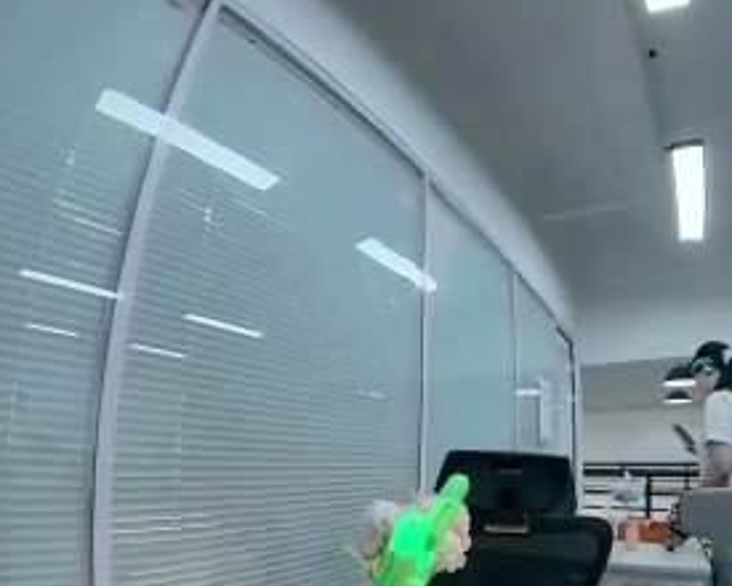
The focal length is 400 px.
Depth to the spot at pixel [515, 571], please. 73.7 centimetres.
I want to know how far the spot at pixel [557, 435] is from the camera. 318.1 centimetres.
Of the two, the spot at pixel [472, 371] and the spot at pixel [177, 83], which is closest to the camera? The spot at pixel [177, 83].
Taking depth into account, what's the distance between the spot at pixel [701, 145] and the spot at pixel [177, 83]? 266.0 centimetres.
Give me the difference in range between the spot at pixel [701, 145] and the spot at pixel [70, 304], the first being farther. 131.7 centimetres.
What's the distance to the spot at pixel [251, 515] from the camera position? 83.2 centimetres.
